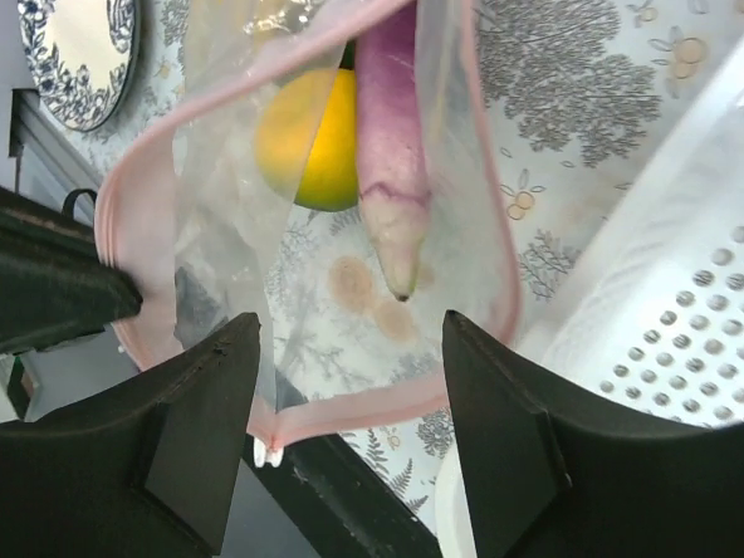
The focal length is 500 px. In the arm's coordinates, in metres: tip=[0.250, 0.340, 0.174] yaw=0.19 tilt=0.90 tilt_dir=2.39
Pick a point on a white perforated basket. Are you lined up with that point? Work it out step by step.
White perforated basket: at (649, 326)
Spot straight below the gripper: (520, 253)
Offset right in the image: about 0.066 m
Offset up in the image: about -0.028 m
Image right, in the arm's axes = (cos(yaw), sin(yaw)) = (cos(0.19), sin(0.19)) = (0.982, 0.189)
Image up, in the arm's axes = (-sin(yaw), cos(yaw)) = (-0.189, 0.982)
Move = offset right * image right + offset up * image up = 0.066 * (0.982, 0.189) + (-0.028) * (-0.189, 0.982) = (0.070, -0.015) m
Target = tip + move = (0.250, 0.340) + (0.070, -0.015) = (0.320, 0.325) m
Length of the move = sqrt(0.070^2 + (-0.015)^2) = 0.072 m
Lined up (within 0.02 m)? 0.072 >= 0.02, so no
